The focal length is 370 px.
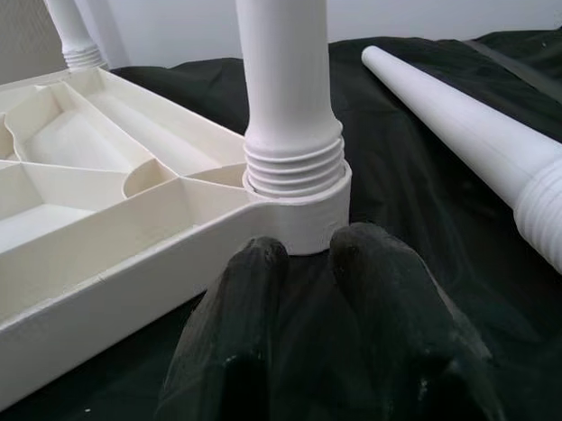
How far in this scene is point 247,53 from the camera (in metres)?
0.134

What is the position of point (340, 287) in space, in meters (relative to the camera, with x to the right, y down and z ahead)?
(0.015, 0.020, 0.095)

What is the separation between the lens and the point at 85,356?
12.9 cm

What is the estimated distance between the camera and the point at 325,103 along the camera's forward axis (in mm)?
145

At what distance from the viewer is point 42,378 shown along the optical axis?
123mm

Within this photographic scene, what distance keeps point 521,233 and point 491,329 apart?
4.9 centimetres

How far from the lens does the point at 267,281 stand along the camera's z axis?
7.2 centimetres

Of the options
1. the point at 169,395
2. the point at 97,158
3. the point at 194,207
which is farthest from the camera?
the point at 97,158

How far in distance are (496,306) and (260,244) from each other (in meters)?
0.101

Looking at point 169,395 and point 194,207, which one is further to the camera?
point 194,207

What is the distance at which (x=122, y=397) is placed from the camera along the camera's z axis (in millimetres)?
121

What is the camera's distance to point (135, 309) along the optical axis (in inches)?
5.24

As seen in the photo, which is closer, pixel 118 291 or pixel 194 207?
pixel 118 291

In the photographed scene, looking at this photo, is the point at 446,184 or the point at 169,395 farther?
the point at 446,184

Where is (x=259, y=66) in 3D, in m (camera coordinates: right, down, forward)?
(-0.008, -0.053, 0.133)

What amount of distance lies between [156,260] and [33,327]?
0.133ft

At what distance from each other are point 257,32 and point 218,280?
0.300 feet

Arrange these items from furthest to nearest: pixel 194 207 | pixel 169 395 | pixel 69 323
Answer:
pixel 194 207, pixel 69 323, pixel 169 395

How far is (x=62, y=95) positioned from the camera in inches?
14.07

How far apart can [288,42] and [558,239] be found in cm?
11.9

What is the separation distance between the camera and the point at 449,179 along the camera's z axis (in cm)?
21.0

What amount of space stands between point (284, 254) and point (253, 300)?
0.027 metres

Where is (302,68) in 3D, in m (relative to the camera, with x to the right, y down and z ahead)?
(0.008, -0.051, 0.132)
